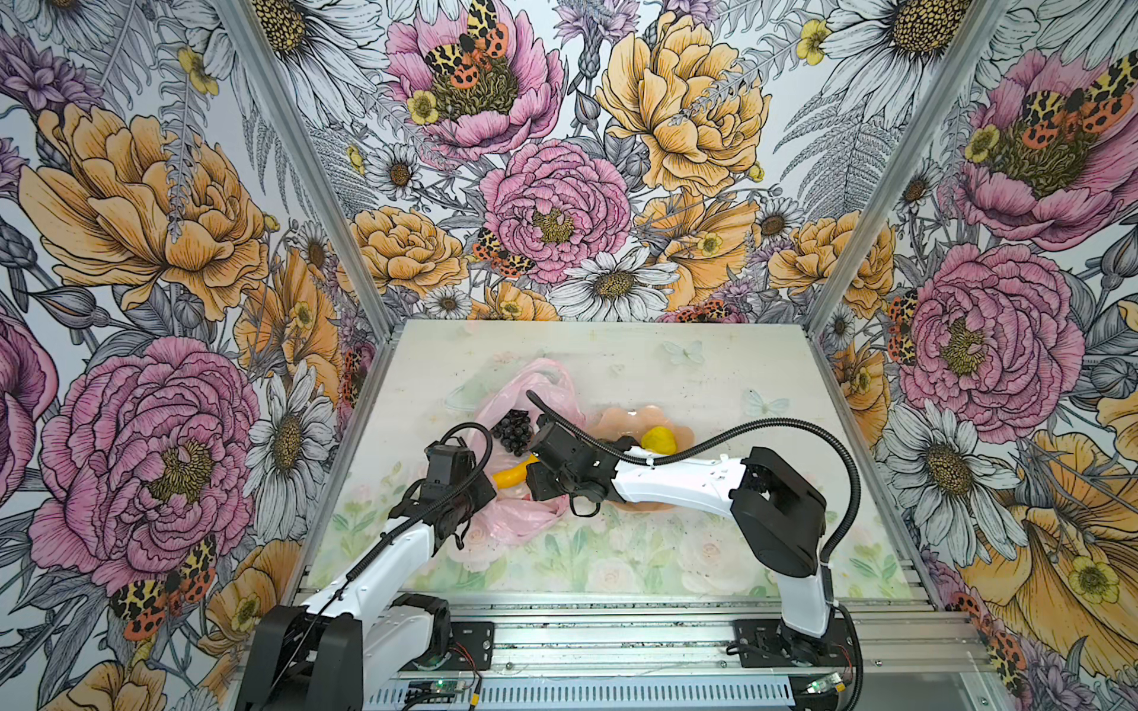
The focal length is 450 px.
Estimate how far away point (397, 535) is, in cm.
57.0
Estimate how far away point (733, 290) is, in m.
1.191
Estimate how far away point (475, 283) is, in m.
1.169
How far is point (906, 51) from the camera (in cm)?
78.7
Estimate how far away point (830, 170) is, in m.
0.950
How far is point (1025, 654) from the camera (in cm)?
68.7
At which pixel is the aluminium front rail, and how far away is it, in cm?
(622, 634), 78.3 cm
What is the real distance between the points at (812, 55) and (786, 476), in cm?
74.9
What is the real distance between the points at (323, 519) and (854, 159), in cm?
133.9
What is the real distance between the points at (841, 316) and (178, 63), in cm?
137.8
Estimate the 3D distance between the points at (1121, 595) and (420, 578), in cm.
101.6
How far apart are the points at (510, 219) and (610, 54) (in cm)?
38.6
